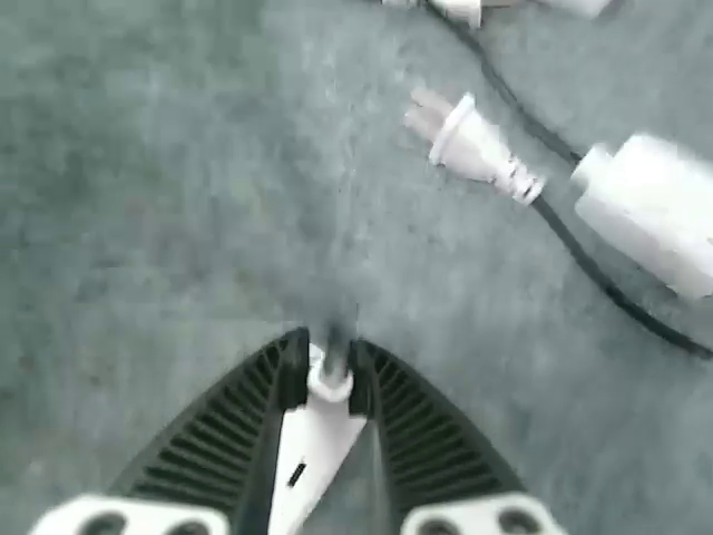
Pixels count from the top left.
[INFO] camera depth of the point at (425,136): 17 centimetres.
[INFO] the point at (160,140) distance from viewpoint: 18 centimetres.
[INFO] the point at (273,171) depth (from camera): 17 centimetres.
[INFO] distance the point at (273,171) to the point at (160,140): 4 centimetres.
